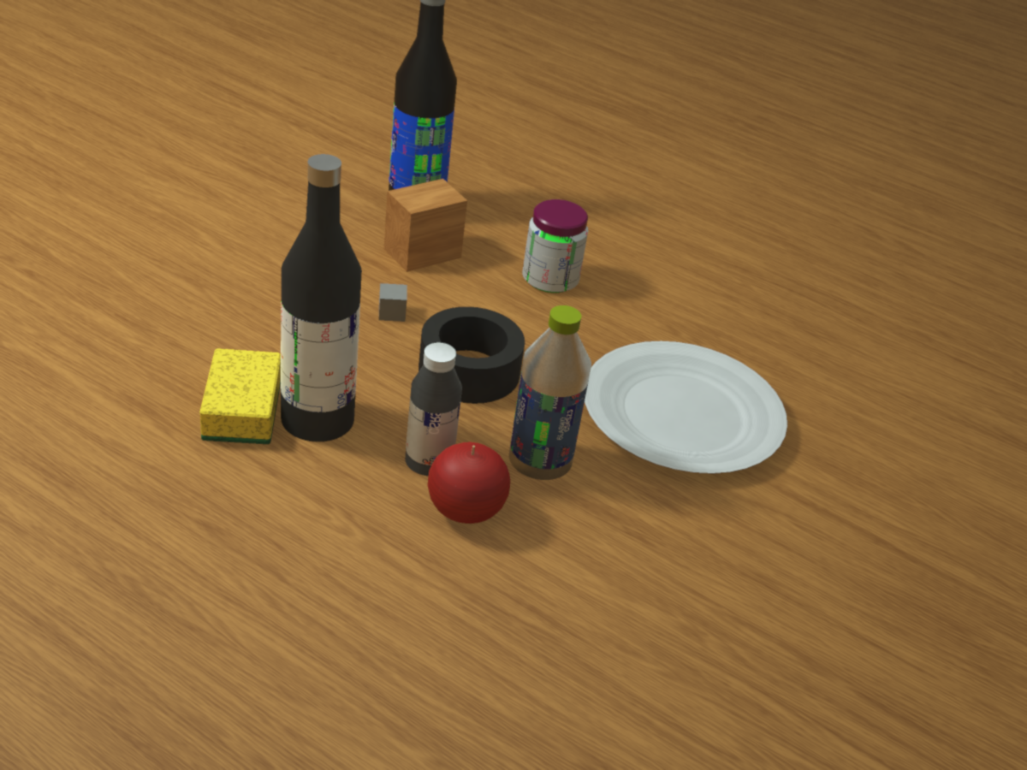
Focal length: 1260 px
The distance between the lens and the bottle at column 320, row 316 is 1.2 metres.
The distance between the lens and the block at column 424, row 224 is 1.5 metres.
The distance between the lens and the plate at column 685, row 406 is 1.4 metres.
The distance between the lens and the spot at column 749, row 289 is 1.6 metres.
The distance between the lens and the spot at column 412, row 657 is 1.1 metres.
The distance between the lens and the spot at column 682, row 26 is 2.3 metres.
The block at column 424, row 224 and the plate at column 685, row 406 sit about 0.4 metres from each other.
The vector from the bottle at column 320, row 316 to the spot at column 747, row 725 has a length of 0.5 metres.
